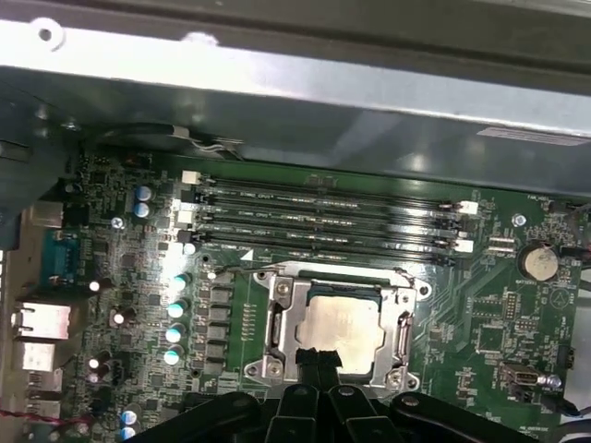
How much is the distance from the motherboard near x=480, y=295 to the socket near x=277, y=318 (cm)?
12.1
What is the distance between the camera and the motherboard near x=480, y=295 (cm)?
21.6
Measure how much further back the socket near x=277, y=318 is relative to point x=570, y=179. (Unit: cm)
4.1
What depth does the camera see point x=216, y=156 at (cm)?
20.2
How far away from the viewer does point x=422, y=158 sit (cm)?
15.4
